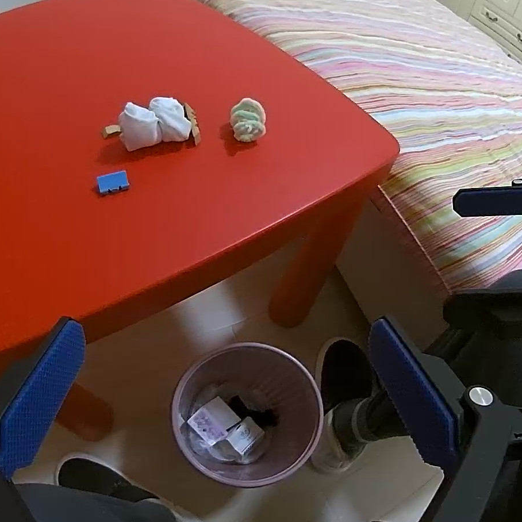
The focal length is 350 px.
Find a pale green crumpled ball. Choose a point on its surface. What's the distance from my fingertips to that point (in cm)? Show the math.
Where the fingertips would meet: at (226, 318), depth ≈ 13.1 cm
Pale green crumpled ball: at (249, 119), depth ≈ 32.7 cm
Ahead = object depth - fingertip depth = 32.7 - 13.1 = 19.6 cm
Right of the fingertips ≈ 2.2 cm
Down from the fingertips ≈ -13.6 cm
Distance = √(ahead² + right² + down²) = √(19.6² + 2.2² + (-13.6)²) = 24.0 cm
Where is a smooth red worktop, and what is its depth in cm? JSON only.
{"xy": [5, 181], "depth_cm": 27.5}
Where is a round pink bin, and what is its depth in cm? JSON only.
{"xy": [248, 414], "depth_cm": 57.4}
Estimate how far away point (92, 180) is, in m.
0.288
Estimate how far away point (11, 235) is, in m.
0.244
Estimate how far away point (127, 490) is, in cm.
44.4
